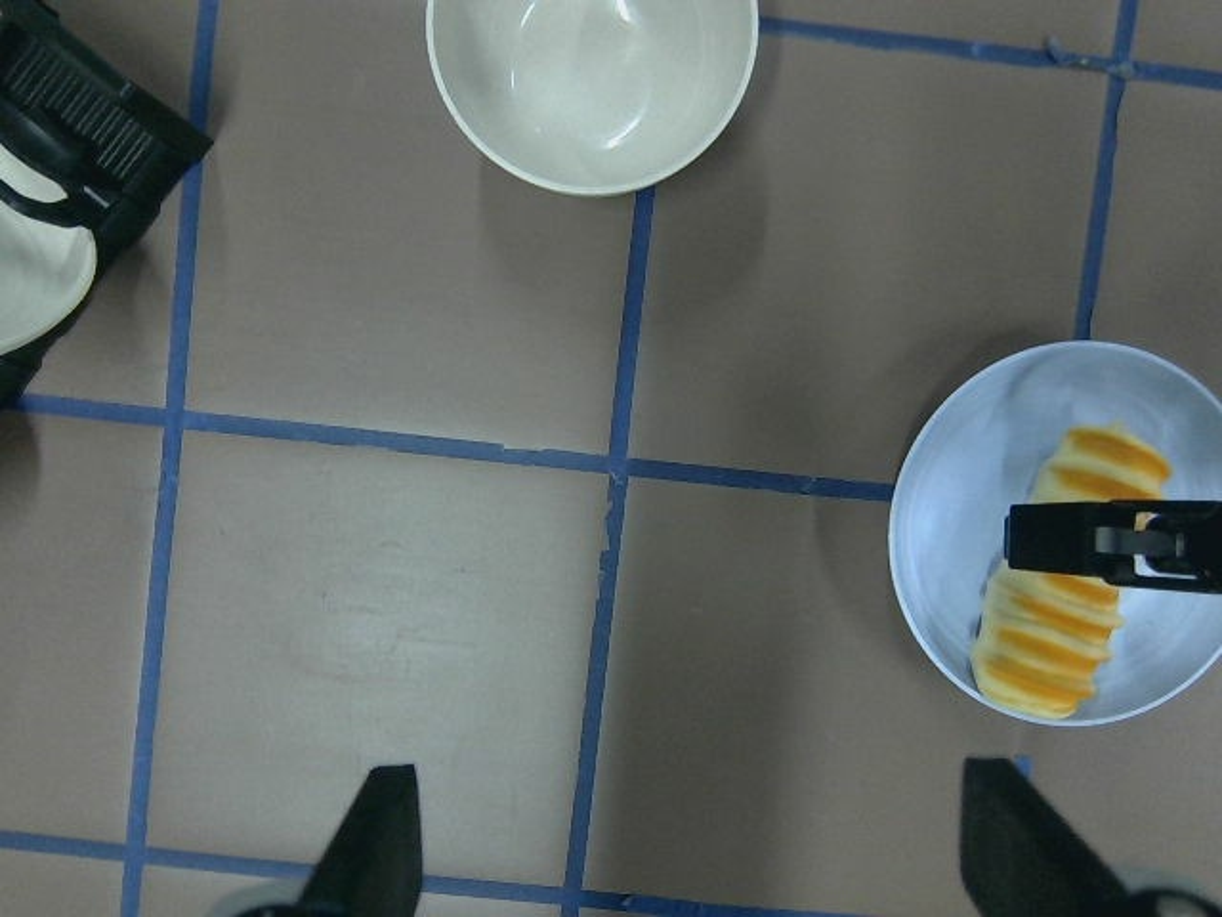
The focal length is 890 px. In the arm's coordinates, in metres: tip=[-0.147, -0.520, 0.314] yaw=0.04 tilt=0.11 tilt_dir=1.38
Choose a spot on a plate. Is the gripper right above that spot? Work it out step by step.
Plate: pixel (982, 447)
Where the gripper would land: (630, 562)
Gap right in the image ≈ 0.192 m
Gap up in the image ≈ 0.059 m
Image right, in the arm's axes = (cos(yaw), sin(yaw)) = (cos(0.04), sin(0.04)) = (0.999, 0.040)
Image up, in the arm's axes = (-sin(yaw), cos(yaw)) = (-0.040, 0.999)
Move = gap right · image right + gap up · image up = 0.192 · (0.999, 0.040) + 0.059 · (-0.040, 0.999) = (0.189, 0.067) m
Goal = tip + move = (-0.147, -0.520) + (0.189, 0.067) = (0.042, -0.453) m
Length of the move = √(0.189² + 0.067²) = 0.201 m
Lined up (within 0.02 m)? 0.201 ≥ 0.02, so no
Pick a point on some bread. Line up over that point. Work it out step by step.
Bread: pixel (1045, 621)
Where the gripper would land: (630, 562)
Gap right in the image ≈ 0.205 m
Gap up in the image ≈ -0.028 m
Image right, in the arm's axes = (cos(yaw), sin(yaw)) = (cos(0.04), sin(0.04)) = (0.999, 0.040)
Image up, in the arm's axes = (-sin(yaw), cos(yaw)) = (-0.040, 0.999)
Move = gap right · image right + gap up · image up = 0.205 · (0.999, 0.040) + (-0.028) · (-0.040, 0.999) = (0.206, -0.020) m
Goal = tip + move = (-0.147, -0.520) + (0.206, -0.020) = (0.059, -0.540) m
Length of the move = √(0.206² + (-0.020)²) = 0.207 m
Lined up before moving (within 0.02 m)? 0.207 ≥ 0.02, so no
